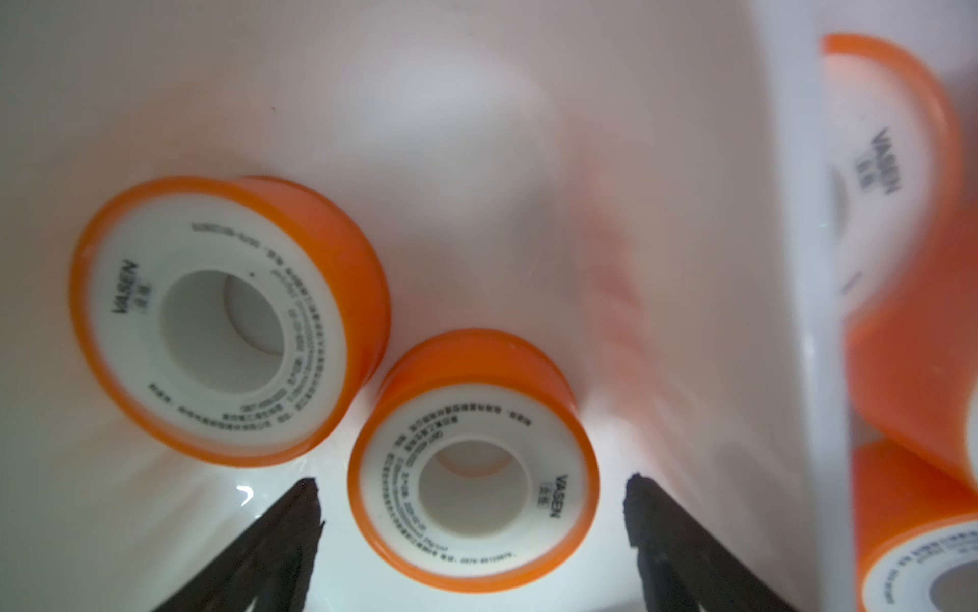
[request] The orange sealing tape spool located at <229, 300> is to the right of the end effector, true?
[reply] no
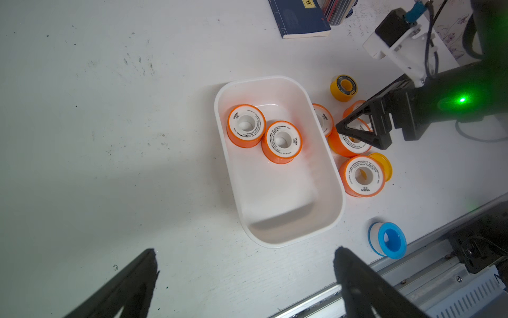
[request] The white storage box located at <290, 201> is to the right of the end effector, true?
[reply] yes
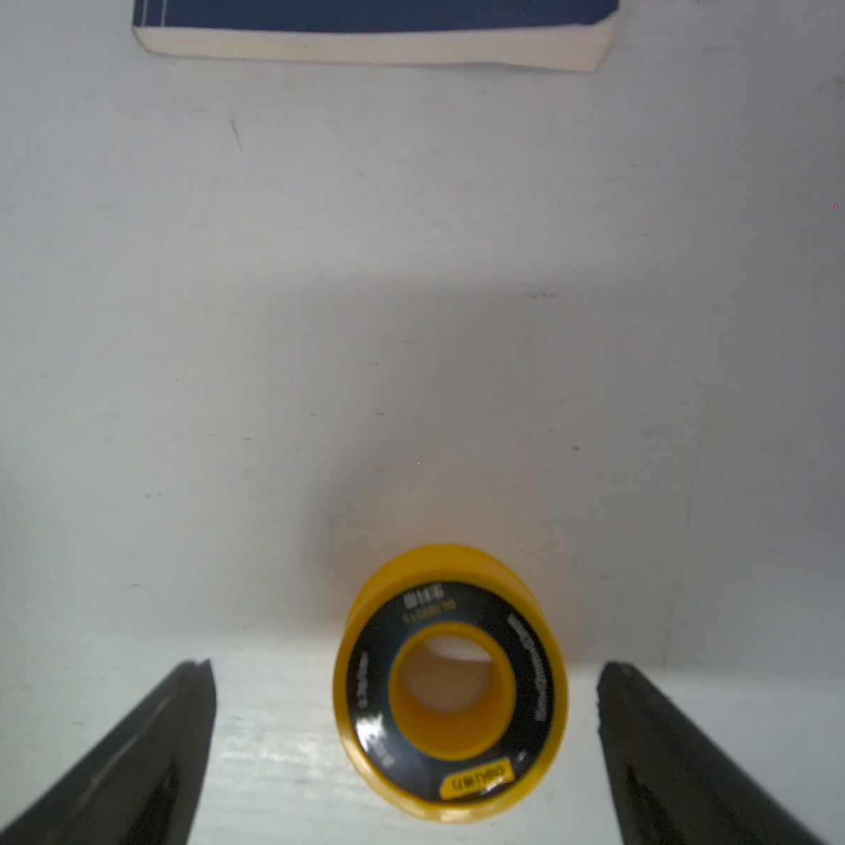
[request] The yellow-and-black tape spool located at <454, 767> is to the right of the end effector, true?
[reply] yes
